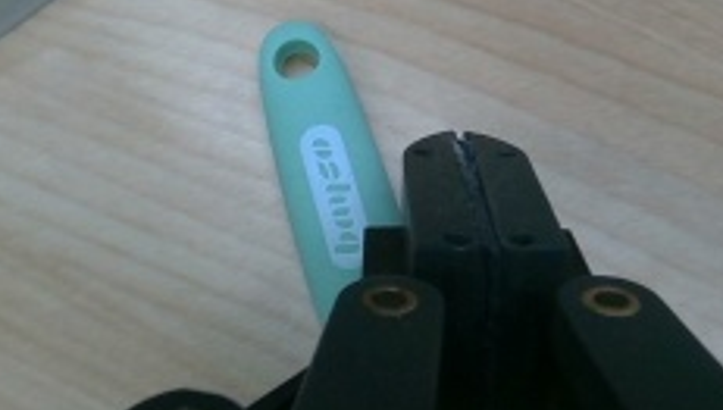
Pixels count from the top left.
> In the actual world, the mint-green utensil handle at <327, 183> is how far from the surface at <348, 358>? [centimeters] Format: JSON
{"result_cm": 5.2}
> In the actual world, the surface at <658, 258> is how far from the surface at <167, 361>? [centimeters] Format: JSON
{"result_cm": 8.2}
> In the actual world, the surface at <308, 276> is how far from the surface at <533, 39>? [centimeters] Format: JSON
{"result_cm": 5.9}
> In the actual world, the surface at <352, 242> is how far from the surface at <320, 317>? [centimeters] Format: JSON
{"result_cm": 1.6}
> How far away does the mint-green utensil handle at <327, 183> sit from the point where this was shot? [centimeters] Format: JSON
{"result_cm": 11.1}
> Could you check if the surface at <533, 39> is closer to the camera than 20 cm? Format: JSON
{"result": true}
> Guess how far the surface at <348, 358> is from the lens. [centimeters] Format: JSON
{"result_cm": 6.3}
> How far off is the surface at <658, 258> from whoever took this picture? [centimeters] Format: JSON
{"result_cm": 11.1}
